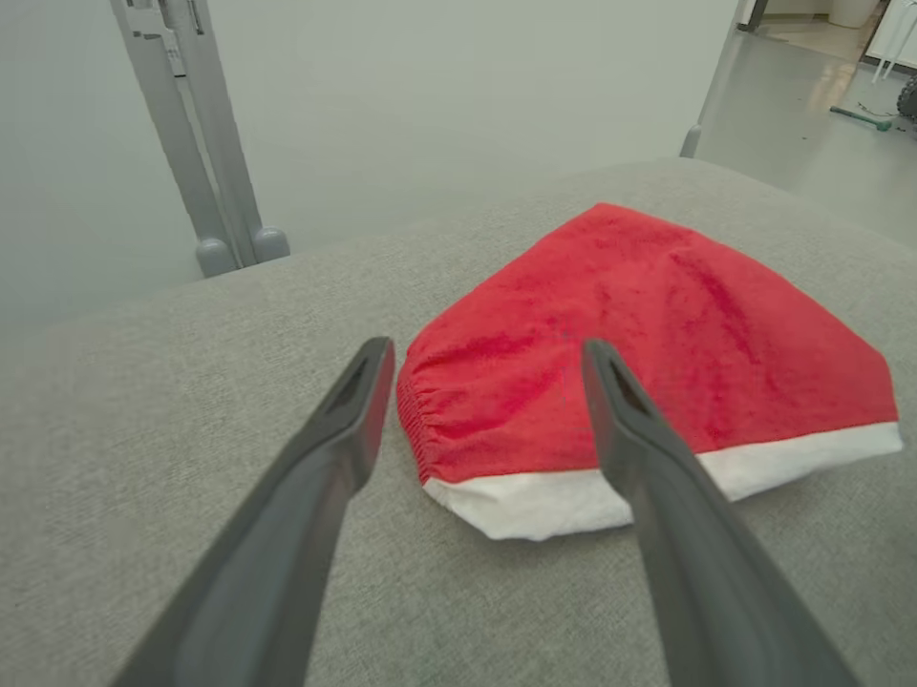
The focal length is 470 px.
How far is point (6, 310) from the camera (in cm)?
49.0
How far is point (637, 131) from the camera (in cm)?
89.2
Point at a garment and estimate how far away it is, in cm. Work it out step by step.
Position in the image: (764, 380)
Endpoints: (399, 412), (831, 315)
Apparent size = √((831 - 399)² + (412 - 315)²) = 443 px
Actual size ≈ 20.6 cm
Distance = focal length × actual size / apparent size = 470 × 20.6 / 443 = 21.9 cm
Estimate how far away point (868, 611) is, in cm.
18.5
